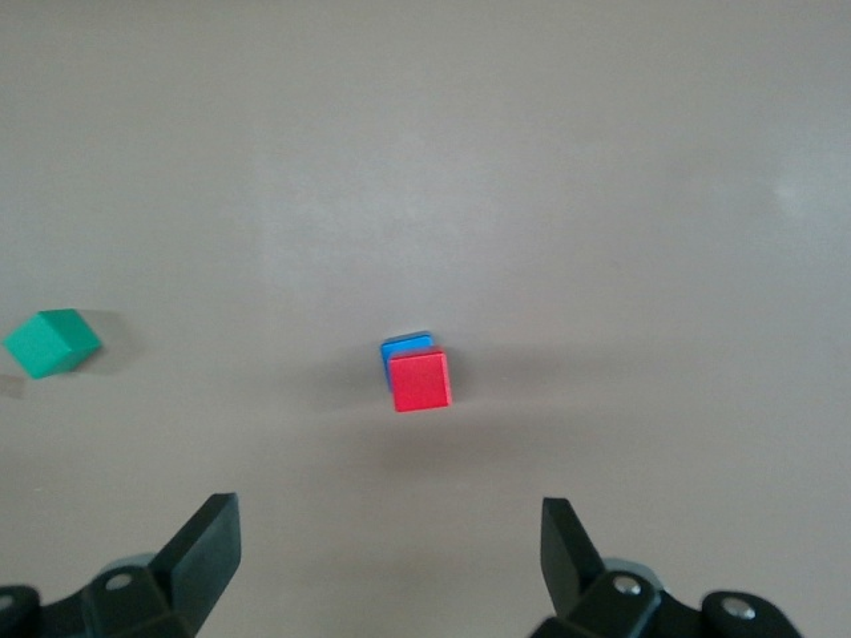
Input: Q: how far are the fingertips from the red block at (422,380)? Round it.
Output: 28 centimeters.
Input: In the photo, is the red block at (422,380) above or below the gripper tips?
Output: Above.
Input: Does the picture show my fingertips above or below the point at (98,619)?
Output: Above.
